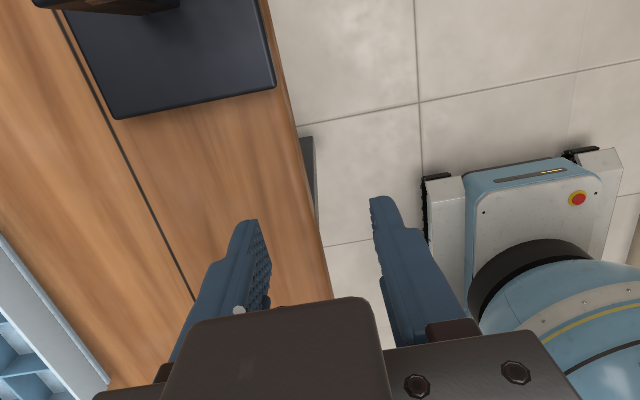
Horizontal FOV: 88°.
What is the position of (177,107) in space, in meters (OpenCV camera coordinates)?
(-0.083, -0.054, 0.193)

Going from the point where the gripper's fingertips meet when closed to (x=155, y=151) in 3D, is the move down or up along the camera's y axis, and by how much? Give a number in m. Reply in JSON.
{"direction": "up", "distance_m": 0.047}

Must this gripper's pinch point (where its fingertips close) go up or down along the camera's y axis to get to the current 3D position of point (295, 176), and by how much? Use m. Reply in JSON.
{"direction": "up", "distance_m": 0.032}

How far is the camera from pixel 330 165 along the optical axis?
1057 mm

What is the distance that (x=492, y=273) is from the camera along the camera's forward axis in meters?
0.950

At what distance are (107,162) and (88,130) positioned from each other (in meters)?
0.022

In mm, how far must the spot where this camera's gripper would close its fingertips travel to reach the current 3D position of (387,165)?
939

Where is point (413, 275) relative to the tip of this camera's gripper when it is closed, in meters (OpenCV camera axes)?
(0.029, 0.007, -0.058)

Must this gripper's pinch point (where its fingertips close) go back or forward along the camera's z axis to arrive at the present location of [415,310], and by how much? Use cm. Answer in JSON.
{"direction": "back", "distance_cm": 6.8}

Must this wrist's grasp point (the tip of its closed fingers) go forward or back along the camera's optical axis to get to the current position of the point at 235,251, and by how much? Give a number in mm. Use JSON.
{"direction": "back", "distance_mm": 27}

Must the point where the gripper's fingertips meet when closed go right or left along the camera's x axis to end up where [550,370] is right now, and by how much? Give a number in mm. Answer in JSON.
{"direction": "right", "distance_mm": 42}

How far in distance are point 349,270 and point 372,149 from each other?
1.569 feet

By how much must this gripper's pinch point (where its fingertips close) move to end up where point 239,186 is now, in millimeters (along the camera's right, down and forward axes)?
(-55, -25, 71)

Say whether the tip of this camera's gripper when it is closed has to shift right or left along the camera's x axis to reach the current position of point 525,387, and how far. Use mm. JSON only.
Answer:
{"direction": "right", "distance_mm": 36}

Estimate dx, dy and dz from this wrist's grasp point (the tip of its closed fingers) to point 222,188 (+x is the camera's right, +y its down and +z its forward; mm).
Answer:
(-66, -24, 72)

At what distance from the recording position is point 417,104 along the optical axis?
97.7 centimetres

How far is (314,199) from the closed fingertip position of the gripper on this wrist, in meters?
0.475

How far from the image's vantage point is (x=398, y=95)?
37.93 inches

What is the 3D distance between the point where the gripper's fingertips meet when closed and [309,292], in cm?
13.2

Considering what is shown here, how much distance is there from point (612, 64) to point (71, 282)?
1.308 meters
